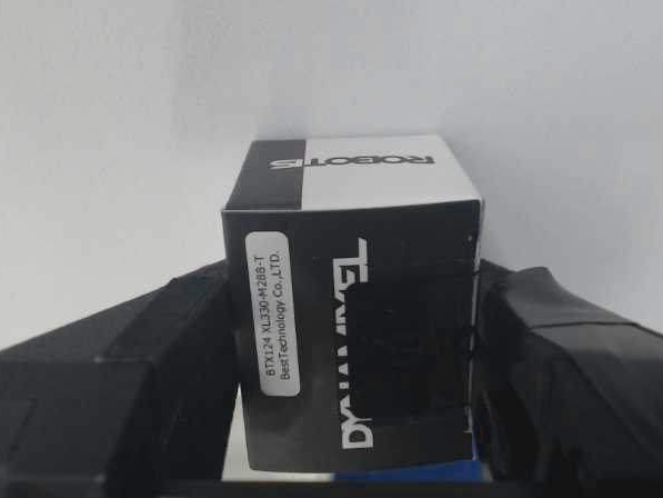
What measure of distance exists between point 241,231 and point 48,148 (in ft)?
0.281

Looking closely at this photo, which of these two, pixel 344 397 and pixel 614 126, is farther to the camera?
pixel 614 126

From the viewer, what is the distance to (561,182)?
0.617 ft

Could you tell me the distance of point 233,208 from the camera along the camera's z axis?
0.124 m

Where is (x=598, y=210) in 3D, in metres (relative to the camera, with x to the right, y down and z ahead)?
(0.070, -0.010, 0.191)

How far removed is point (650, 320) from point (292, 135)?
0.368ft

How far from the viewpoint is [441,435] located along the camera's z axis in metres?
0.144

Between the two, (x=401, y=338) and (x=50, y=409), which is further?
(x=401, y=338)

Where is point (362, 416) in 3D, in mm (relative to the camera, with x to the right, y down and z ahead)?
(6, 33, 142)

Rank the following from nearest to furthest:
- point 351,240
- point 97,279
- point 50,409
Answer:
point 50,409
point 351,240
point 97,279

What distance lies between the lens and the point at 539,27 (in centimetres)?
17.3

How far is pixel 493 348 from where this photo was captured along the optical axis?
115 mm

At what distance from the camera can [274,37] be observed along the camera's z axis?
0.570ft

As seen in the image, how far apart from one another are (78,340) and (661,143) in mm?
153

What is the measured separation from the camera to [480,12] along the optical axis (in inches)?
6.78

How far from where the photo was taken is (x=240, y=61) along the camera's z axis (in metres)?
0.176

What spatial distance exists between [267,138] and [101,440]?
4.58 inches

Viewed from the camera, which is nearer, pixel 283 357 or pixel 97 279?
pixel 283 357

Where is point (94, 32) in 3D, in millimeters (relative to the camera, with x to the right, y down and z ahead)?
(-57, -52, 173)

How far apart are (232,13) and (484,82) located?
6.3 cm

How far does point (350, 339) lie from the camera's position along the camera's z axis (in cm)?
13.5

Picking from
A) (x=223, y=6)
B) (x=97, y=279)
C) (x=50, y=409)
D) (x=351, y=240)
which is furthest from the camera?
(x=97, y=279)
